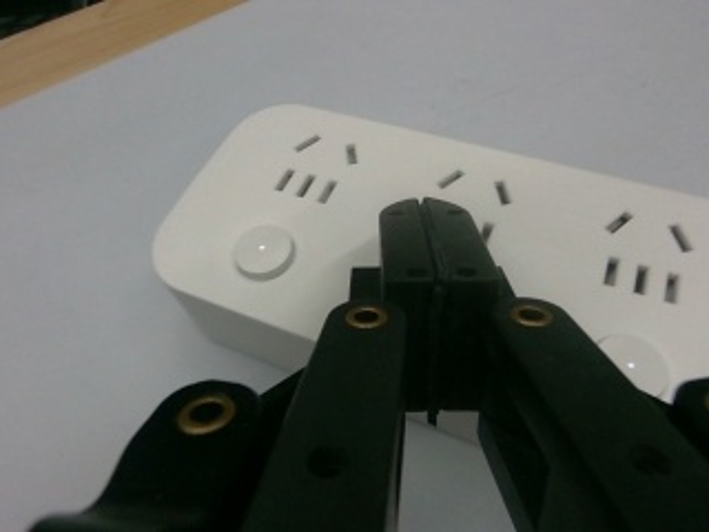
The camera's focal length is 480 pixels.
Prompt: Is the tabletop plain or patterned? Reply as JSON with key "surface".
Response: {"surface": "plain"}

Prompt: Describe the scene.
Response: A white power strip with several outlets and round buttons lies on a plain, pale surface. A black gripper with brass-coloured rings at its joints reaches over it, its fingers closed together. A strip of light wood shows in the top left corner.

Prompt: Farther one, the spot at (213, 180) or the spot at (3, 52)?
Response: The spot at (3, 52)

Prompt: How far does the spot at (240, 349) lie from the point of view of this shot, in cm?
Response: 13.6cm

Prompt: How far does the camera sit from the point at (581, 256), in cm?
Response: 10.8cm

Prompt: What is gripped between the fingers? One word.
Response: Nothing

